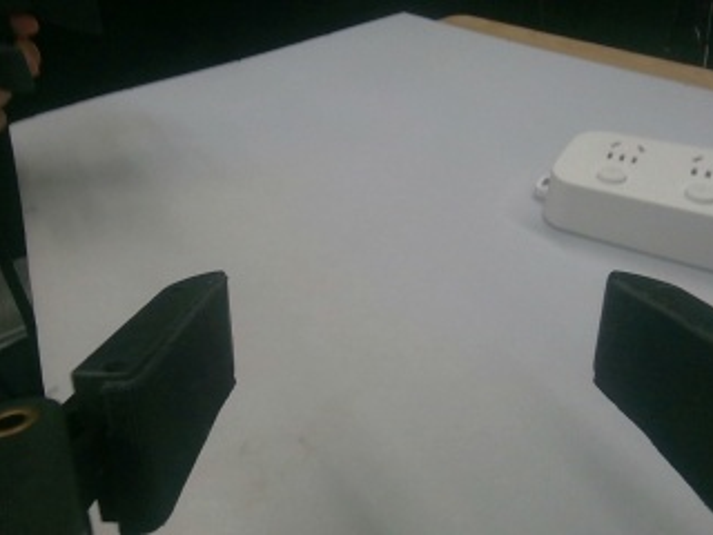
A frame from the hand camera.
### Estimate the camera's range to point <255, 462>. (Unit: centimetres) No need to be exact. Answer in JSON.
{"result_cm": 18}

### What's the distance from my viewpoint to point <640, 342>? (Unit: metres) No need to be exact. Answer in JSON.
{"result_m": 0.09}

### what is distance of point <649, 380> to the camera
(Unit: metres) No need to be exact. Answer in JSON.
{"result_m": 0.08}

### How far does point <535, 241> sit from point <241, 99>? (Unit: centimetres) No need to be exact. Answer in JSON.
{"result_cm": 33}

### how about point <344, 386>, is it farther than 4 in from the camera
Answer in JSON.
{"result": true}

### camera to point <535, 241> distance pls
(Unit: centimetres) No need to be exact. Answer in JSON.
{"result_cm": 27}

